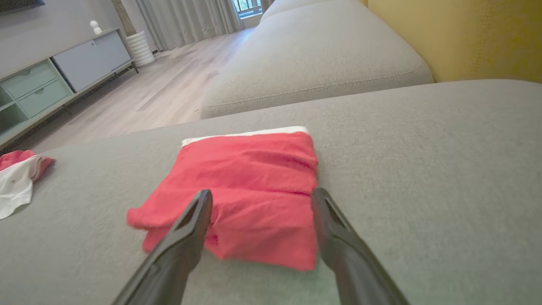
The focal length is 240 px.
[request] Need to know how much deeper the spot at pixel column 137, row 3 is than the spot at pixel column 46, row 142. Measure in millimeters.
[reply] 1691 mm
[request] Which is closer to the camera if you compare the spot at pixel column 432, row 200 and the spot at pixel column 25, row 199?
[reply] the spot at pixel column 432, row 200
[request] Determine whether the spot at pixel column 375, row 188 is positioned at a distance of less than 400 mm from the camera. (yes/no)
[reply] yes
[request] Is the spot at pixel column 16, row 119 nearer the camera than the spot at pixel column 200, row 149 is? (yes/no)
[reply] no
